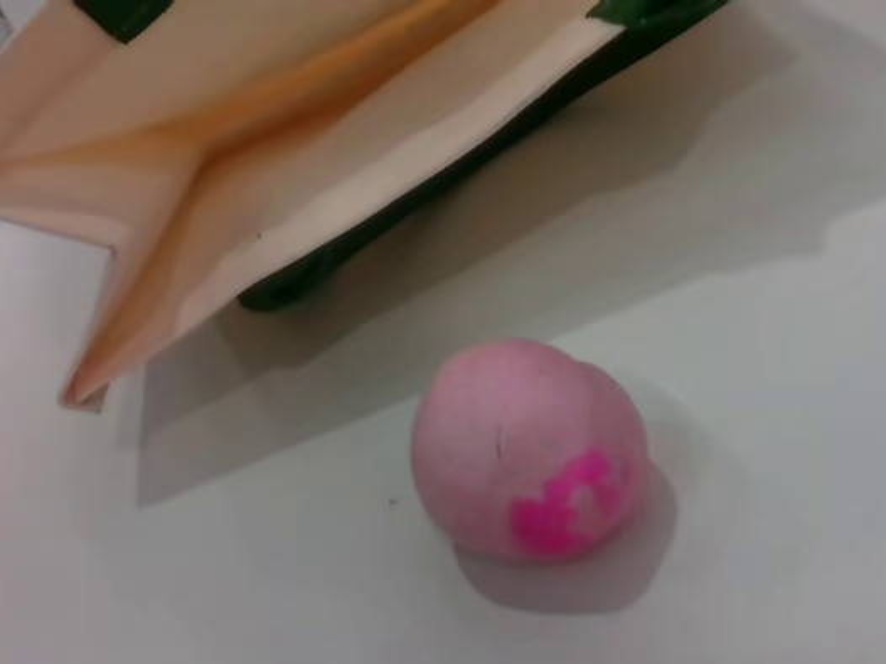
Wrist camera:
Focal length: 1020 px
The pink ball — how wide is it in reality? No need to be exact.
I'd say 6 cm.

